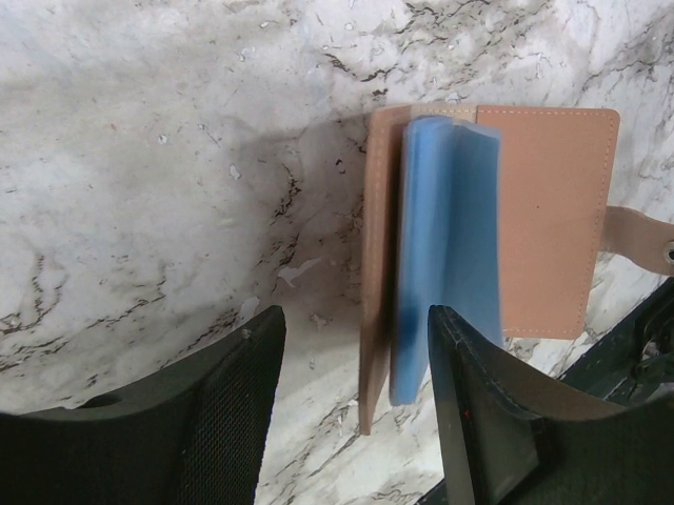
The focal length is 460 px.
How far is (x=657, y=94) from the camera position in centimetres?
27.8

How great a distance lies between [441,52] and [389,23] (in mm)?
28

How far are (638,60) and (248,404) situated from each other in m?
0.292

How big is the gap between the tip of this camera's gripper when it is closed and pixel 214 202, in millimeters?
59

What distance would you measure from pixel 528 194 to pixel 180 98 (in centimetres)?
13.4

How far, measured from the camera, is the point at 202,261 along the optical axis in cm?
15.7

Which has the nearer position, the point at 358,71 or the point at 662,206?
the point at 358,71

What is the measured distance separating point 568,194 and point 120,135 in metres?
0.163

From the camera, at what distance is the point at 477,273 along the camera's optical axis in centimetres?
15.3

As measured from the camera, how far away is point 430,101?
0.611 ft

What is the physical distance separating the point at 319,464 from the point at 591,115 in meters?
0.193

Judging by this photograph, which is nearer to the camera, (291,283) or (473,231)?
(473,231)

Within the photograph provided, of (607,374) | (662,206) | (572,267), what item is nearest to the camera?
(572,267)

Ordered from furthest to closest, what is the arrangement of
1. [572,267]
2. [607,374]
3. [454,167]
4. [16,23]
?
1. [607,374]
2. [572,267]
3. [454,167]
4. [16,23]

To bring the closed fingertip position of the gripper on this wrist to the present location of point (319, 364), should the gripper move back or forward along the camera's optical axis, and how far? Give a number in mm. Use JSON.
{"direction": "forward", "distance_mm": 47}

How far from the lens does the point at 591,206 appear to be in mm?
179

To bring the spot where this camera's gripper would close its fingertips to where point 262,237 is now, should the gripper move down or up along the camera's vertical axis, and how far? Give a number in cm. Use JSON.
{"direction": "up", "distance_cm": 2.6}

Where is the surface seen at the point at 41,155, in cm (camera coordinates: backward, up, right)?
(-12.7, 2.6, -7.7)

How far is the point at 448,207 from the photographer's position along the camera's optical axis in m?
0.147

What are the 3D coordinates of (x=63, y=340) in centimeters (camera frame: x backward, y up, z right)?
(-14.2, -2.6, -8.1)

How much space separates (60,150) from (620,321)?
0.378m

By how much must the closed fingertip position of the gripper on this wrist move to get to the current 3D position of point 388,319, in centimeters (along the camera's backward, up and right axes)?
(-0.2, -0.2, 1.1)

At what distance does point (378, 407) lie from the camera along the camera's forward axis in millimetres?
223

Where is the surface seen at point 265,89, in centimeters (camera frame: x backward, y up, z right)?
(-15.2, 5.3, -2.3)

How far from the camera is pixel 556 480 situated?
0.052 m

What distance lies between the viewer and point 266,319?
129 mm

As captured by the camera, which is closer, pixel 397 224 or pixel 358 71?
pixel 397 224
